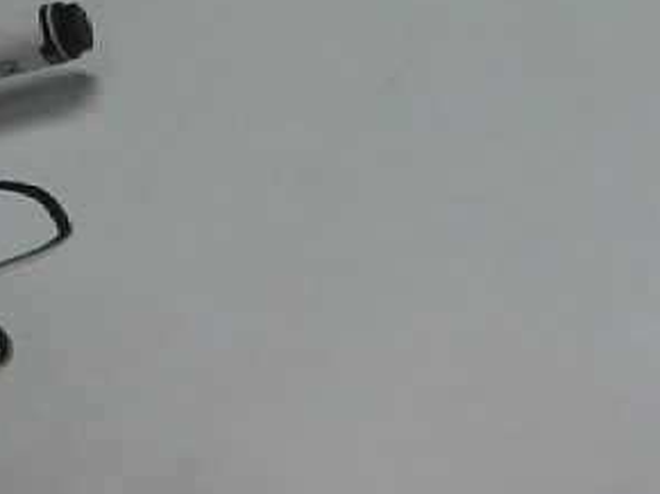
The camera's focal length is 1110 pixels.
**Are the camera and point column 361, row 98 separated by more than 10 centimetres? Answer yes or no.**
Yes.

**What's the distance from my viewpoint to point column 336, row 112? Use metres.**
Approximately 0.30 metres.

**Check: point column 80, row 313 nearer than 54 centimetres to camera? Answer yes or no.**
Yes.

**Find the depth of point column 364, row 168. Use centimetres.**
Approximately 28 centimetres.

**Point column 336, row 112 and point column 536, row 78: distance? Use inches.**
Approximately 2 inches.

